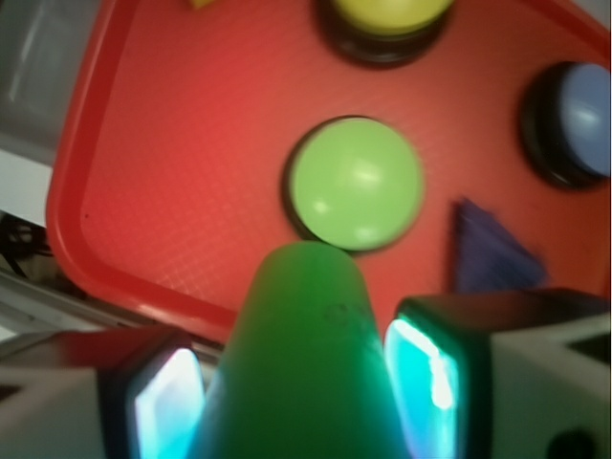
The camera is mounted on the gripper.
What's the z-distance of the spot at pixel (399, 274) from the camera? The depth is 21 cm.
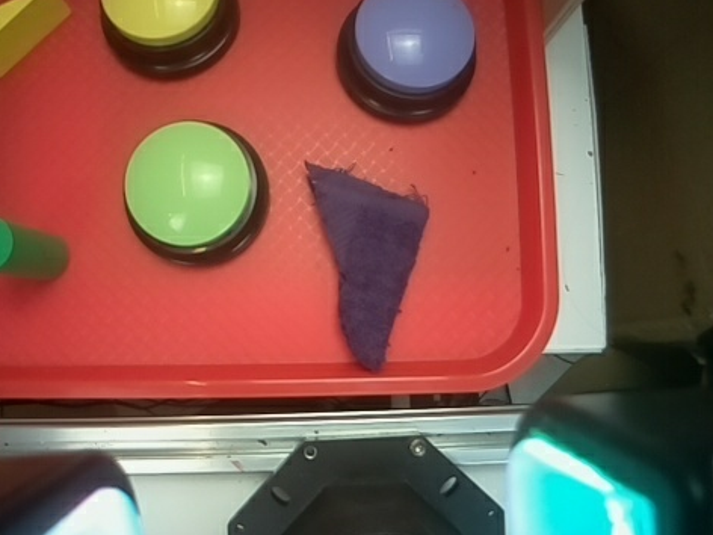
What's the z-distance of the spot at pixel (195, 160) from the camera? The depth is 27 cm.
